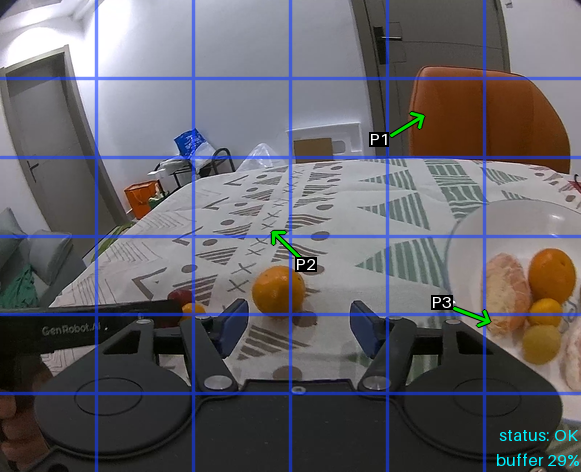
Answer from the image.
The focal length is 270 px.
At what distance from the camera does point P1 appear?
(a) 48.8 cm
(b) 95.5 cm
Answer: a
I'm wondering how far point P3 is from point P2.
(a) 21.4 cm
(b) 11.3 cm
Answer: a
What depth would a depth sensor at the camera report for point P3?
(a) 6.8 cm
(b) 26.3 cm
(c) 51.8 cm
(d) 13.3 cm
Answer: d
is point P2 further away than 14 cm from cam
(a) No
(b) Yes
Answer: b
